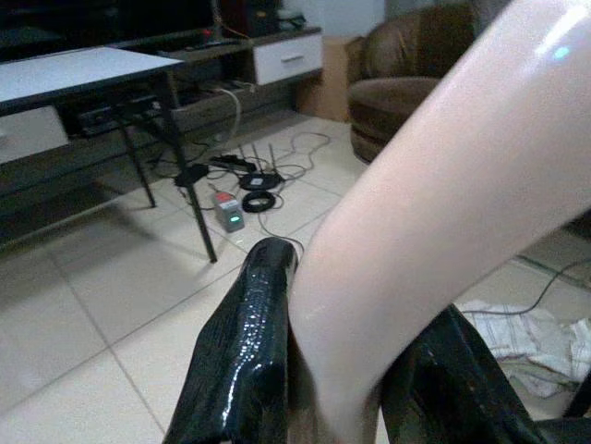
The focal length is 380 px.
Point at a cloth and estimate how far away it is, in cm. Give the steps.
Pixel: (540, 351)
Opposite edges: (527, 312), (532, 394)
Span in the image = sqrt((532 - 527)^2 + (394 - 312)^2) = 82 px
Physical span ≈ 19.3 cm
Depth = focal length * physical span / span in the image = 380 * 19.3 / 82 = 89.4 cm
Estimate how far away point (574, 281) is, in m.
1.010
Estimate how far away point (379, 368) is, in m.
0.062
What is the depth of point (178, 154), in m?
1.003
